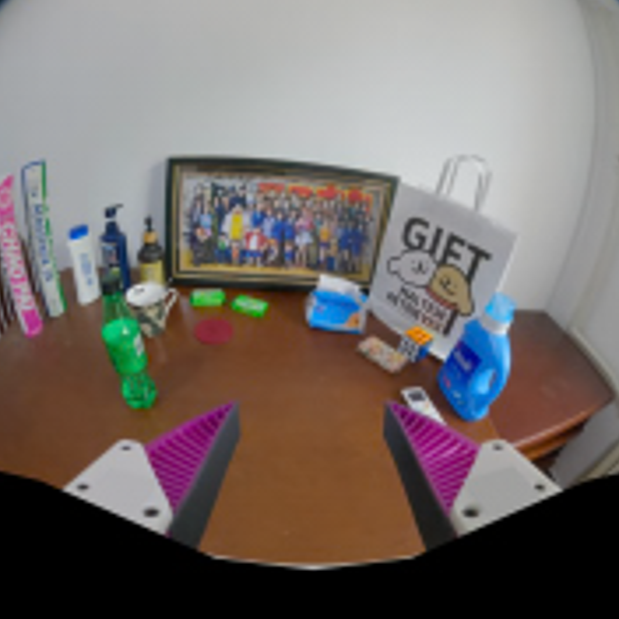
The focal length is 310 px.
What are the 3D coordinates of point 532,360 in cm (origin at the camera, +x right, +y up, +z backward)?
(74.2, -18.3, -81.6)

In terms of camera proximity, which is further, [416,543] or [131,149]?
[131,149]

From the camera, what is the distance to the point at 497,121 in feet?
2.29

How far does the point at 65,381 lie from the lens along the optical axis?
1.499 feet

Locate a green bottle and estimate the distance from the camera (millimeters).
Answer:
(128, 360), 399 millimeters

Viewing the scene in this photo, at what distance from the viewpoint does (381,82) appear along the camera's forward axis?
2.099ft

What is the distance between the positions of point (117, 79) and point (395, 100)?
2.598ft

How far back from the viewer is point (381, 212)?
80.5cm

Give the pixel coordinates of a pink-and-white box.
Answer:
(15, 254)

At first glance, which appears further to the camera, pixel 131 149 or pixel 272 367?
pixel 131 149

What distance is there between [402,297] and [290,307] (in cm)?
28.9

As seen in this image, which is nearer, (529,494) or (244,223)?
(529,494)

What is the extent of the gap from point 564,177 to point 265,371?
4.223 ft

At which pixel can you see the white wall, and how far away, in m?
[307,40], 0.561 m

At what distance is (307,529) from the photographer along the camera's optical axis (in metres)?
0.35

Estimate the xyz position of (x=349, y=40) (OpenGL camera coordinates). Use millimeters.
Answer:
(104, 701, -565)

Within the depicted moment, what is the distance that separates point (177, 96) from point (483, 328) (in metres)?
0.90

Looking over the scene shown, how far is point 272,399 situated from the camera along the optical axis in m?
0.55

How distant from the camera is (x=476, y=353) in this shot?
506 millimetres

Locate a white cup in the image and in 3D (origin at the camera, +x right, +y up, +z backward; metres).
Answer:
[156, 304], at (-0.320, 0.007, -0.589)

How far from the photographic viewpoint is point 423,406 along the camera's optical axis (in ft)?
1.79

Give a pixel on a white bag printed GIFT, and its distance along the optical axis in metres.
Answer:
[441, 269], 0.629 metres
